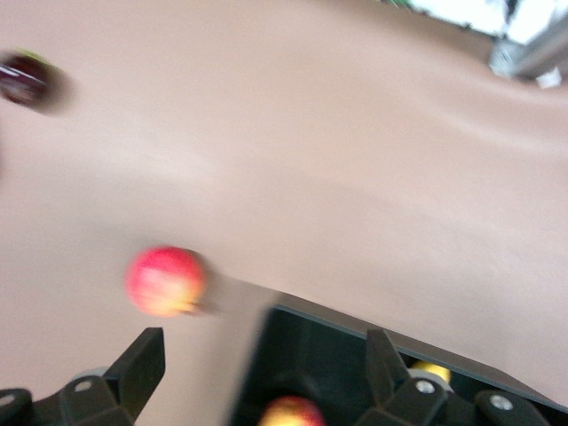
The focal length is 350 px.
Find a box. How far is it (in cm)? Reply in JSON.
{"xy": [346, 351], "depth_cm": 42.1}
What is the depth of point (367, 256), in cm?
42.1
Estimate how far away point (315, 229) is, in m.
0.424
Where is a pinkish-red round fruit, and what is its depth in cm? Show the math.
Position in the image: (166, 280)
Opposite edges: (165, 247), (165, 316)
Apparent span = 316 - 247 = 69 px
True span ≈ 7.5 cm
Depth = focal length × true span / apparent span = 350 × 7.5 / 69 = 38.0 cm
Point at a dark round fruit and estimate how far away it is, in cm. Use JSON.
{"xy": [27, 80], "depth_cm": 39.6}
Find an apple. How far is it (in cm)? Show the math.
Position in the image: (292, 414)
Opposite edges: (265, 411), (319, 411)
Apparent span = 319 - 265 = 54 px
True span ≈ 6.1 cm
Depth = focal length × true span / apparent span = 350 × 6.1 / 54 = 39.5 cm
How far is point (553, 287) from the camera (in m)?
0.411
